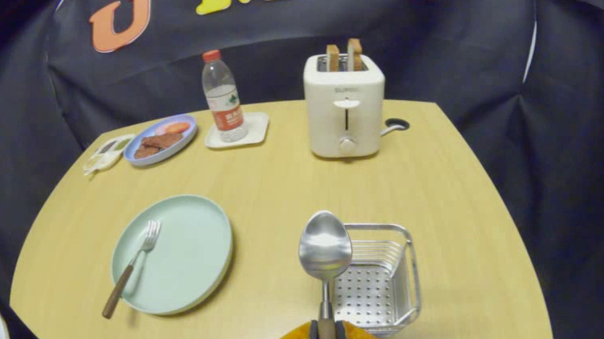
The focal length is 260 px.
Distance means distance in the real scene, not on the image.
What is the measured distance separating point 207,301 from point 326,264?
0.195 metres

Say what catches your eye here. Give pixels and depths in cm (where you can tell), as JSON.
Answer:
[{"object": "fork", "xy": [131, 268], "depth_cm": 27.9}, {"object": "water bottle", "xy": [223, 97]}, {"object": "cream toaster", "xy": [344, 104], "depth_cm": 36.6}, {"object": "pale green plate", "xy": [185, 259], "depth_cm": 31.4}, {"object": "wire cutlery holder", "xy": [383, 279]}, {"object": "spoon", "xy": [326, 251]}]

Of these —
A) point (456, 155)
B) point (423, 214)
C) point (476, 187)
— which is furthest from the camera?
point (456, 155)

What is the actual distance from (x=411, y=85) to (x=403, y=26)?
23.1 cm

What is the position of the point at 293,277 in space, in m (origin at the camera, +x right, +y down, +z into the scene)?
(-0.012, 0.147, 0.285)

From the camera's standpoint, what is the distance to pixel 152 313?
22.7 cm

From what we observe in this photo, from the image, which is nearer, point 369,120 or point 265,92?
point 369,120

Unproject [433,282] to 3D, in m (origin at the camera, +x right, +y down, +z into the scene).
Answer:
(0.156, 0.151, 0.251)

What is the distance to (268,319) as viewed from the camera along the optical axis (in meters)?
0.241

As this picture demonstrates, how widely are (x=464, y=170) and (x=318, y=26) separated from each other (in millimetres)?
596

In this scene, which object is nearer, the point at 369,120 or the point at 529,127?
the point at 369,120

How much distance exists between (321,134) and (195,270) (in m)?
0.306

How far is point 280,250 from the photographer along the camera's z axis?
1.050 ft

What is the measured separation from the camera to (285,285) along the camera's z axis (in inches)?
10.88

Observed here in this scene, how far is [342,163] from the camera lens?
17.87 inches

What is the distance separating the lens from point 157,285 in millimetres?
281

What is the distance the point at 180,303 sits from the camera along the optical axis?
25.5cm

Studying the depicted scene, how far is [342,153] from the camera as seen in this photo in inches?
17.42
